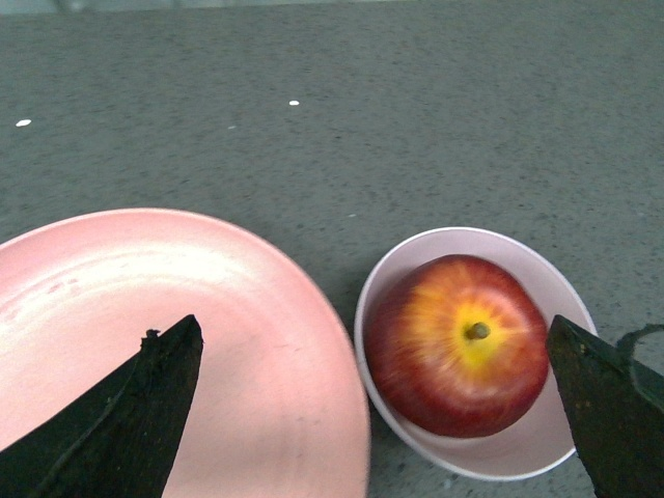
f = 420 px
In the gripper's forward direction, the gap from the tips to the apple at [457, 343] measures 4.8 centimetres.
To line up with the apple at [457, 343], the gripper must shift right.
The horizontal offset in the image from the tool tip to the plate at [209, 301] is 7.7 centimetres left.
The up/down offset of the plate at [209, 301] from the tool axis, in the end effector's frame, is 6.7 centimetres down.
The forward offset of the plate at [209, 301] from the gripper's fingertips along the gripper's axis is 10.4 centimetres.
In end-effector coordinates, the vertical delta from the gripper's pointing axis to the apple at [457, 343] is 4.7 centimetres down.
